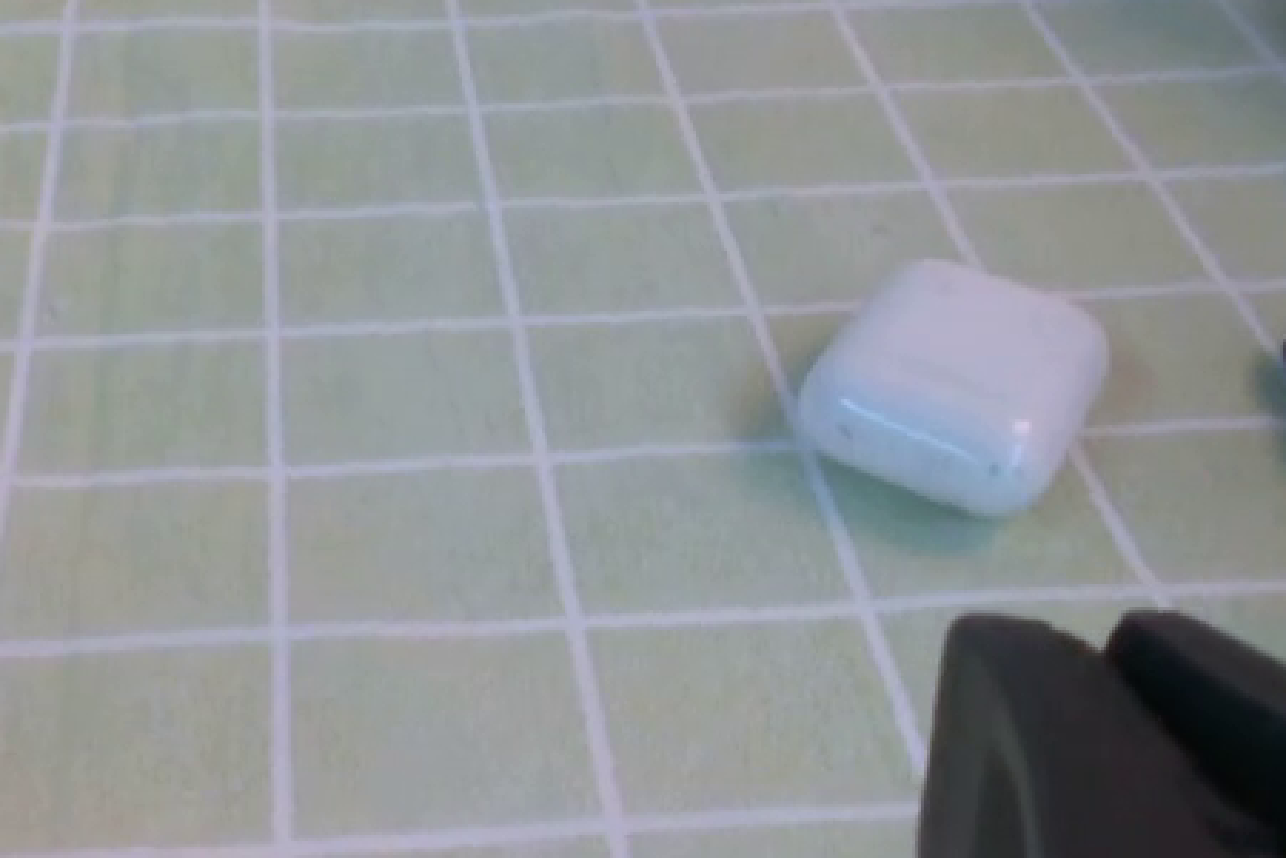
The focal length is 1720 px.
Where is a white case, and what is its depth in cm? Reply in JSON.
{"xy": [950, 383], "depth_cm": 29.7}
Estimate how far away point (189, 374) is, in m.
0.33
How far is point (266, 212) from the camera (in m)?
0.37
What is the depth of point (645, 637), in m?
0.28
